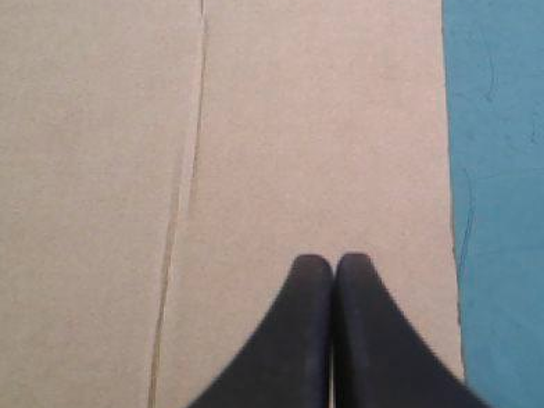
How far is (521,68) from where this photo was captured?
0.260 metres

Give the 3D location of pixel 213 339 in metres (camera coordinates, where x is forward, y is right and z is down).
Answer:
(0.236, -0.019, 0.044)

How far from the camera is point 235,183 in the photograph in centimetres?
25.0

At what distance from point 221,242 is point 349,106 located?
7.0 cm

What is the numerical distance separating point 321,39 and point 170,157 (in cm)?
7.5

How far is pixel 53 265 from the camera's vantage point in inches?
9.66

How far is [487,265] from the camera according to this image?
9.41 inches

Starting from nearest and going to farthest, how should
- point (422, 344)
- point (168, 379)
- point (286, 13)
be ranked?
point (422, 344), point (168, 379), point (286, 13)

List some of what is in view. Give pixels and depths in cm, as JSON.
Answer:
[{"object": "box", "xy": [45, 100], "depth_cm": 26.5}]

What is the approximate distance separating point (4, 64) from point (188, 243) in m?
0.104

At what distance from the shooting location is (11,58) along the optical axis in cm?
27.1

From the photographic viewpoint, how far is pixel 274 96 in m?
0.260

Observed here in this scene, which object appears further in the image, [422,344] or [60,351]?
[60,351]

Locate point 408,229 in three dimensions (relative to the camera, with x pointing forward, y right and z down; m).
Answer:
(0.243, 0.048, 0.009)

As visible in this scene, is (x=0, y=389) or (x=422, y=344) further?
(x=0, y=389)

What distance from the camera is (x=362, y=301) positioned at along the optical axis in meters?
0.101

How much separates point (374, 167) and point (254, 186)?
0.044 metres

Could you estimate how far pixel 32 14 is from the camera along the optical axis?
276 millimetres
